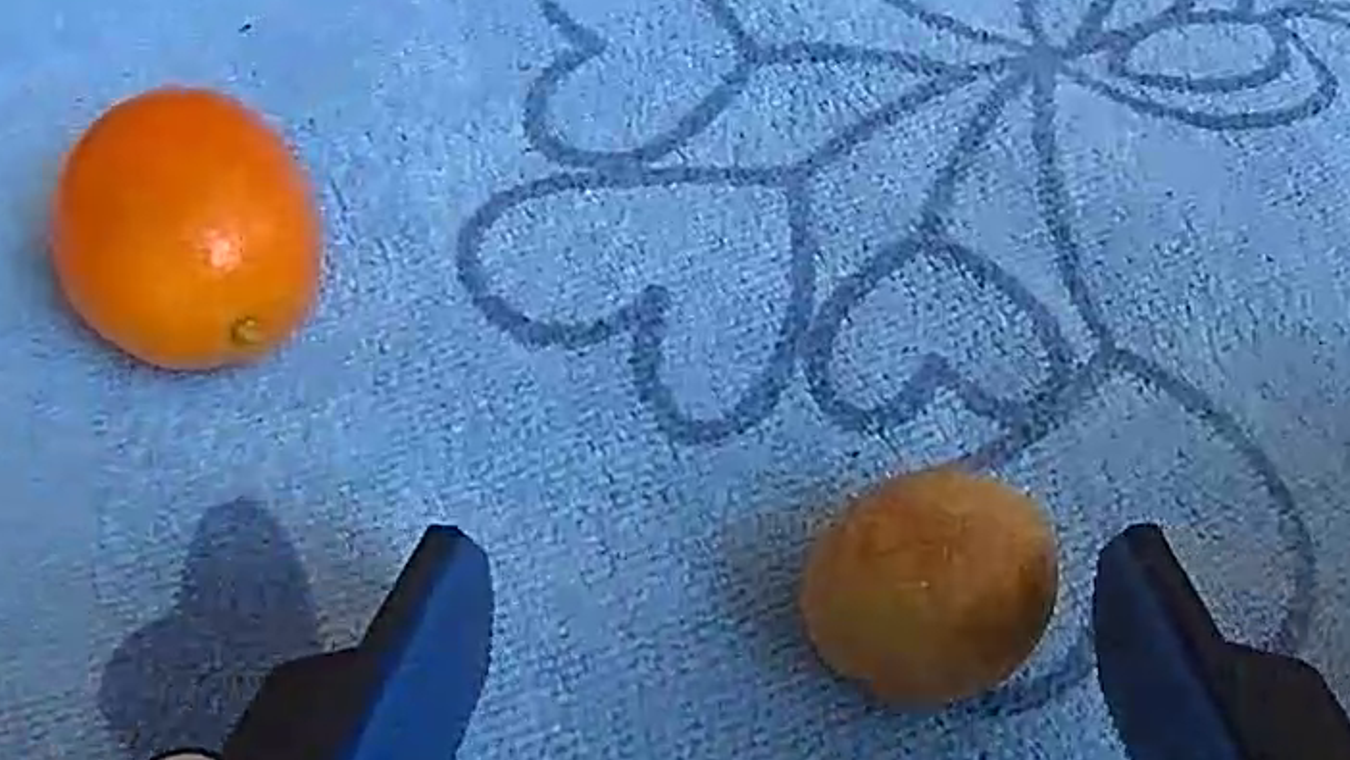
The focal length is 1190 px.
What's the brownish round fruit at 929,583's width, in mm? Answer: 26
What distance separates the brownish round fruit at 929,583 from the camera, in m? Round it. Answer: 0.12
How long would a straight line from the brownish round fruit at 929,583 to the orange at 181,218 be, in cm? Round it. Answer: 10
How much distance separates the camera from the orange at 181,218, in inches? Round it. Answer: 5
